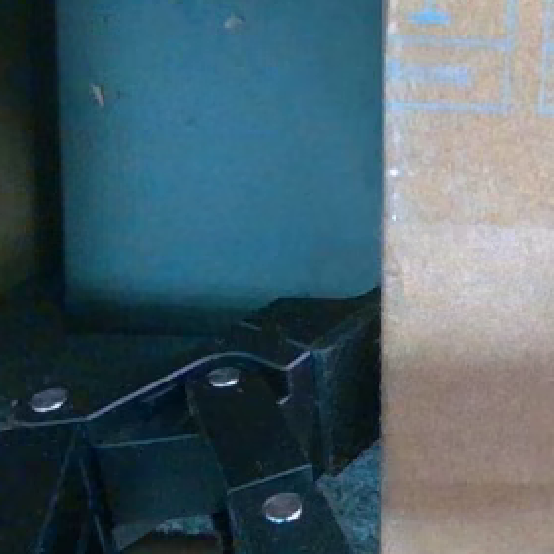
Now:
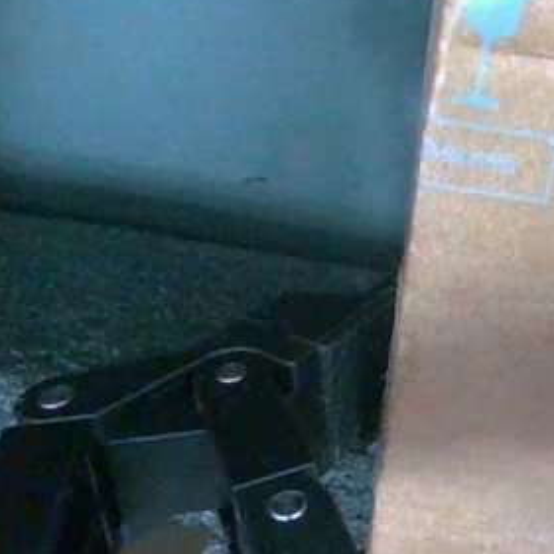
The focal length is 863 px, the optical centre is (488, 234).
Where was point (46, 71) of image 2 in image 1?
[144, 228]
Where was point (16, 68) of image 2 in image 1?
[123, 227]
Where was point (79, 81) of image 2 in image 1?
[168, 233]
